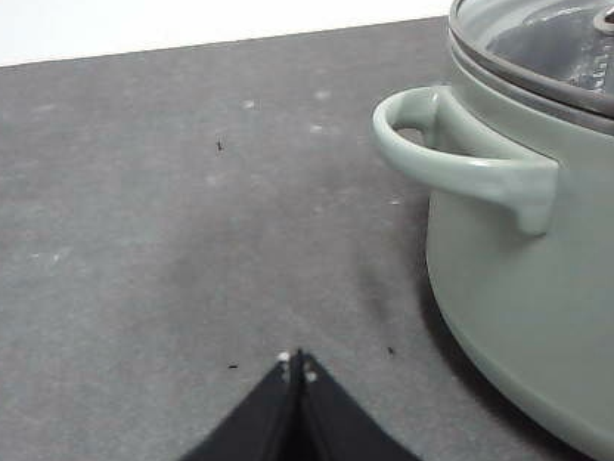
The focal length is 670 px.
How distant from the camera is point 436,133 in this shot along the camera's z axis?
0.825 feet

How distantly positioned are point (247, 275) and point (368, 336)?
0.083m

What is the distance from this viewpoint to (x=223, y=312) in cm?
34.3

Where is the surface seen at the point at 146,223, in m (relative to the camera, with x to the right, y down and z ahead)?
(-0.102, -0.004, 0.425)

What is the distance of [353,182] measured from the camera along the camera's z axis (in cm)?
45.1

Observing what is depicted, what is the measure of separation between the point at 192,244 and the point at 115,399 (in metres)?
0.124

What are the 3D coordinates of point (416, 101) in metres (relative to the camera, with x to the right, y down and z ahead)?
(0.041, -0.048, 0.249)

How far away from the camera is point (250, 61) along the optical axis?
2.250 ft

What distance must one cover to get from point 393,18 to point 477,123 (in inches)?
23.06

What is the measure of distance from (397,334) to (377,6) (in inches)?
21.16

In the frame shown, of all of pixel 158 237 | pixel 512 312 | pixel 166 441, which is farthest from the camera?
pixel 158 237

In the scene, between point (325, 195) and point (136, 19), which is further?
point (136, 19)

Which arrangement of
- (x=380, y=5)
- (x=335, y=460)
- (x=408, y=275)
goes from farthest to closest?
1. (x=380, y=5)
2. (x=408, y=275)
3. (x=335, y=460)

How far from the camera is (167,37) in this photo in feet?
2.438

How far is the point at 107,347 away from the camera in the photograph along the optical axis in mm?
327

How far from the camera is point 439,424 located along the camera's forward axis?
273 millimetres

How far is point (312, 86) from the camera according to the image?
2.001 feet

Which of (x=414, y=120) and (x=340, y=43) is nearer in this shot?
(x=414, y=120)

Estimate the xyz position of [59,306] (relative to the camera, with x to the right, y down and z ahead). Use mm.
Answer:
(-132, 41, 357)

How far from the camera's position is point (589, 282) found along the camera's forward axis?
0.201 meters

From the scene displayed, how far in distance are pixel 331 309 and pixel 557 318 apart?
0.142 metres

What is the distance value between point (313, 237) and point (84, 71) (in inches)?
16.24

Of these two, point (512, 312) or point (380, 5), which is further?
point (380, 5)
